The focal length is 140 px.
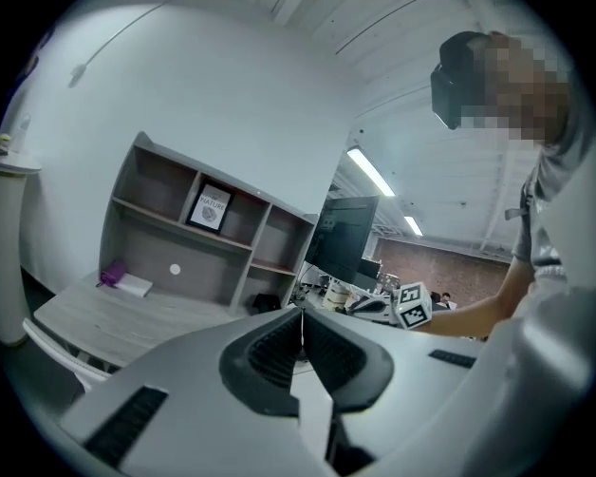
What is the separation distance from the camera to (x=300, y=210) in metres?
0.82

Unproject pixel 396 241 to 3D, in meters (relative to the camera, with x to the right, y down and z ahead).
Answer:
(3.637, 0.118, 4.687)

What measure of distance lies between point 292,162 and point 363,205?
669 mm

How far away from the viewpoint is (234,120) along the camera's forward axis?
0.56 metres

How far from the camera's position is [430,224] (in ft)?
10.54

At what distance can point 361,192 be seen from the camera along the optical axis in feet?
10.66

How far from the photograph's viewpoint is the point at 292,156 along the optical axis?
2.433ft

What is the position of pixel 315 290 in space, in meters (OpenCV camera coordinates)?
(0.528, 1.567, 4.158)

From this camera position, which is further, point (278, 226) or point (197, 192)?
point (278, 226)

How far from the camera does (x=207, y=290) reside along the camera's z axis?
0.63 meters

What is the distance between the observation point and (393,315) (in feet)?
0.92

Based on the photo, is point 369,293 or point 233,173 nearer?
point 233,173

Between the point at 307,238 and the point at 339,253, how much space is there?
51.5 cm

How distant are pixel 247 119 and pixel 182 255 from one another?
73.5 cm

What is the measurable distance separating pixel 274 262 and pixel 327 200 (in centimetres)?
98.5

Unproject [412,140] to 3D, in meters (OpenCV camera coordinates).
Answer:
(1.514, -1.317, 1.372)

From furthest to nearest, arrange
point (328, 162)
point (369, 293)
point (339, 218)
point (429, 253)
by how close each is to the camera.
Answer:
point (429, 253)
point (369, 293)
point (339, 218)
point (328, 162)

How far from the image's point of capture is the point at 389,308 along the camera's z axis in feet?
1.00

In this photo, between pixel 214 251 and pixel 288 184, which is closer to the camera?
pixel 214 251

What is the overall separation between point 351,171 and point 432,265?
157.79 inches

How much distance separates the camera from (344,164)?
2.54m

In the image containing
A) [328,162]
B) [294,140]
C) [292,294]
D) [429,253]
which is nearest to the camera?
[294,140]

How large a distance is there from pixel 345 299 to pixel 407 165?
119.29 inches
